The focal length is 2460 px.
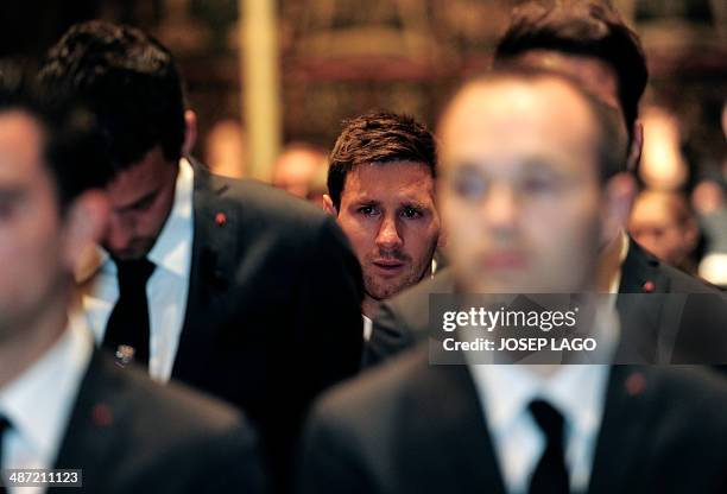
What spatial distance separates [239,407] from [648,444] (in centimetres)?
186

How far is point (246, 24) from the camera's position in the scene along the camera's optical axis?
60.2 ft

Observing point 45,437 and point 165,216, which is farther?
point 165,216

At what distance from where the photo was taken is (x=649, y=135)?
1625cm

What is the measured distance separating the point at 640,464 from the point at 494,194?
470mm

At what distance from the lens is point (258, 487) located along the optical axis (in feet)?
11.9

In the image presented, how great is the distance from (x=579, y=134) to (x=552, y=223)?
0.15 meters

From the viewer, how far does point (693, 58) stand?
18.5 m

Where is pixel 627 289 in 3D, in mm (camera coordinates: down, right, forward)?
(83, 517, 4821)

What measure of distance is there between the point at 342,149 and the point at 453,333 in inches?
98.8

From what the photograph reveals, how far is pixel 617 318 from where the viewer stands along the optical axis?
4218 mm

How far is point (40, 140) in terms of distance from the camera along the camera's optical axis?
3705 millimetres

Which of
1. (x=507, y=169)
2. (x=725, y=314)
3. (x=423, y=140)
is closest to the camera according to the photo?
(x=507, y=169)

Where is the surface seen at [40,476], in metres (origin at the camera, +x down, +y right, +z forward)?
(0.34, -0.47, 3.63)

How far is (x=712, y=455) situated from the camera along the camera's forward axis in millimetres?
3628

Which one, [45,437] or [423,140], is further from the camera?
[423,140]

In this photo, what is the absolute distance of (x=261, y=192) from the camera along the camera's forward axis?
581 centimetres

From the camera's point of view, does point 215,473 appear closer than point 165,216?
Yes

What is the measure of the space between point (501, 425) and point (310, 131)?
15.1m

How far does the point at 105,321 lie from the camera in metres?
5.56

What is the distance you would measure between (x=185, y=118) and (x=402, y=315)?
4.51ft

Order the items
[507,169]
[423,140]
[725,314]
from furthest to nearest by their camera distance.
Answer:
1. [423,140]
2. [725,314]
3. [507,169]

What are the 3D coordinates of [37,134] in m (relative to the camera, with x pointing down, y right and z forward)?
(-0.17, -0.49, 3.71)
